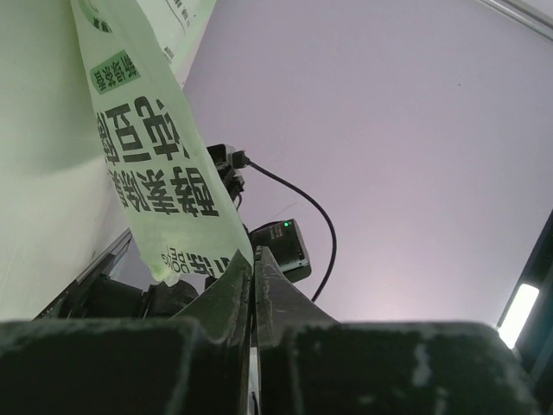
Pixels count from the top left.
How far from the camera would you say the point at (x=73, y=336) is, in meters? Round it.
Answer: Its depth is about 0.03 m.
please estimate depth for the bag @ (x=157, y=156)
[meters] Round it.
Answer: Estimated at 0.17 m.
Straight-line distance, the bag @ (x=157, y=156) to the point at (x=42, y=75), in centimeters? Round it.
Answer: It comes to 6 cm.
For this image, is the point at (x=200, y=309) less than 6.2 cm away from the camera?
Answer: No
